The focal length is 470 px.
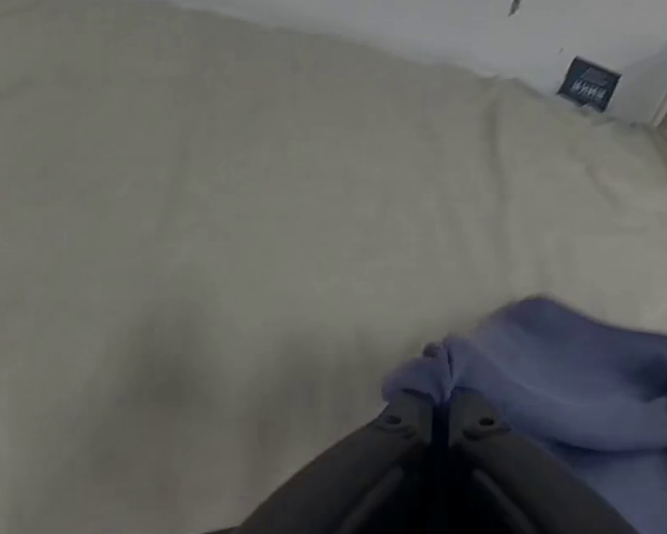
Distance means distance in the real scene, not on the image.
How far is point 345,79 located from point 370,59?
15.0cm

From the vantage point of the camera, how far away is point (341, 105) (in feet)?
1.92

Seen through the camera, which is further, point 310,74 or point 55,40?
point 310,74

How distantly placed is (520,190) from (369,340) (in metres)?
0.33

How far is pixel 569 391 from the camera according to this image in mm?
307

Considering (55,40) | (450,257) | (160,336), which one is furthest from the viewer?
(55,40)

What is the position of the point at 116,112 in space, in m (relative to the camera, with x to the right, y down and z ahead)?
(-0.221, -0.141, 0.427)

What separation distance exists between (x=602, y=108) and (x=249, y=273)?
3.799 feet

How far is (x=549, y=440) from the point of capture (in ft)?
0.92

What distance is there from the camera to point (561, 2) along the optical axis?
86.9 cm

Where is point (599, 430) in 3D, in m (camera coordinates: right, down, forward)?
(0.175, 0.120, 0.280)

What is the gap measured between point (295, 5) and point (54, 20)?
1.580ft

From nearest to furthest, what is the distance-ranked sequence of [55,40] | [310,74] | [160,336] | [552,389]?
[160,336], [552,389], [55,40], [310,74]

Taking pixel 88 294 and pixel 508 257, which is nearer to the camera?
pixel 88 294

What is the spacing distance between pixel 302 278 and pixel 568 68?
1011 mm

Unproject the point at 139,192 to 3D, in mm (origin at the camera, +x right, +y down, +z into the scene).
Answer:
(-156, -54, 358)

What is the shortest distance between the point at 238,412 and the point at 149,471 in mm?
60

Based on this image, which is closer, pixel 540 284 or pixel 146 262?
pixel 146 262

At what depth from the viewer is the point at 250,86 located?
1.810 feet

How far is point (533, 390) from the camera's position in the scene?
0.969ft

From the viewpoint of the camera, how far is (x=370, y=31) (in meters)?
0.90

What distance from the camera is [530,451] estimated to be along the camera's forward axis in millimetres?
81

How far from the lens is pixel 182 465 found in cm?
22.5
